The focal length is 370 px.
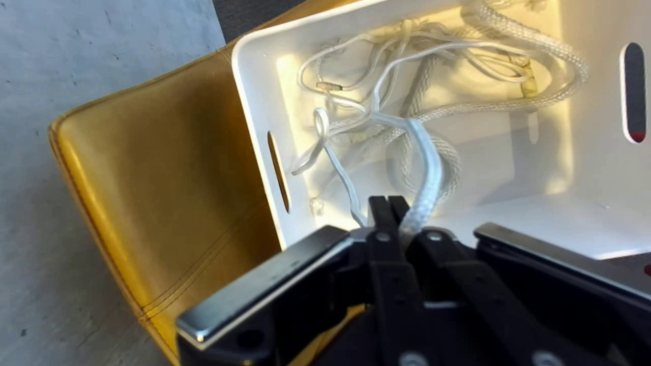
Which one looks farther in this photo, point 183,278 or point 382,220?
point 183,278

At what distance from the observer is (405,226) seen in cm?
13.9

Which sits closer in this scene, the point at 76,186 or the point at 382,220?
the point at 382,220

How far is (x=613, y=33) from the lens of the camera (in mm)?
387

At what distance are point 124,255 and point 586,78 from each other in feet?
1.701

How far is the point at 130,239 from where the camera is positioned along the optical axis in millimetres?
310

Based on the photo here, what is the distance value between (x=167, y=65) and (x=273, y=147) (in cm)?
54.3

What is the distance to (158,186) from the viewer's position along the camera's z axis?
349mm

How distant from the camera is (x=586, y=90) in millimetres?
444

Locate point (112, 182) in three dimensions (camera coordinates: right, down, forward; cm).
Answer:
(-17.5, -0.1, 30.7)

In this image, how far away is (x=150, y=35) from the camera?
0.785 metres

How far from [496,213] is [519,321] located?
1.560 ft

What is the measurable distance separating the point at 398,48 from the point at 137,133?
32.5 cm

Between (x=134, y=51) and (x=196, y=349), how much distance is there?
2.516ft

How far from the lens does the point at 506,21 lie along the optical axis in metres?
0.453

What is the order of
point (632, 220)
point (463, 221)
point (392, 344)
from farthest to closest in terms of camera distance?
point (463, 221), point (632, 220), point (392, 344)

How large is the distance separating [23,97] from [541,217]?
661 millimetres

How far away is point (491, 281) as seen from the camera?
0.100 m

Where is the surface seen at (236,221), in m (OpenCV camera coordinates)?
(-0.105, 0.045, 0.443)

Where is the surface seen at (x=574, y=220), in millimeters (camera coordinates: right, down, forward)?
(300, 45, 448)

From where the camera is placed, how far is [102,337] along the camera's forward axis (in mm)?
459

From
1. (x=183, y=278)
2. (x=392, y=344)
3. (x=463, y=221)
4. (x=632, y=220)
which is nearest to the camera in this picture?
(x=392, y=344)
